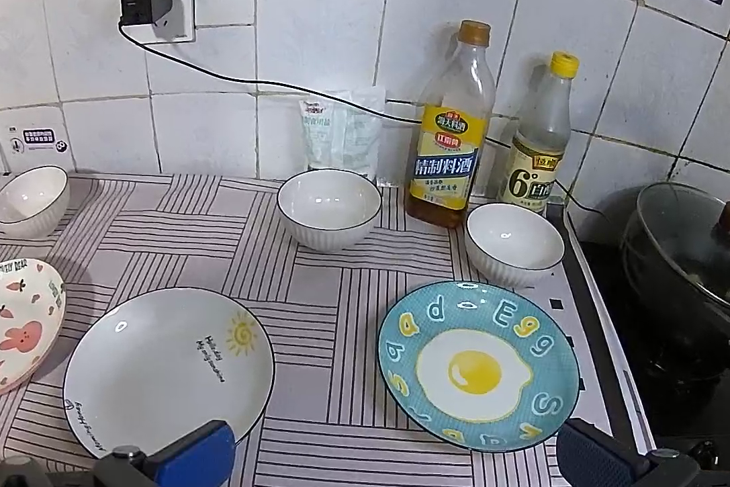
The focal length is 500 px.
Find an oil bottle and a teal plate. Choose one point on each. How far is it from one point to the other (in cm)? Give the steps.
Oil bottle: pixel (459, 99), depth ≈ 51.6 cm
Teal plate: pixel (477, 366), depth ≈ 48.5 cm
Offset across the image ≈ 28.7 cm
Depth offset = 51.6 − 48.5 = 3.1 cm
Total distance = √(offset across the image² + depth offset²) = √(28.7² + 3.1²) = 28.9 cm
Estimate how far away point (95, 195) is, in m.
0.601
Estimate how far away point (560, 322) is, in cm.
55.0
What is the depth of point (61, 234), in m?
0.545
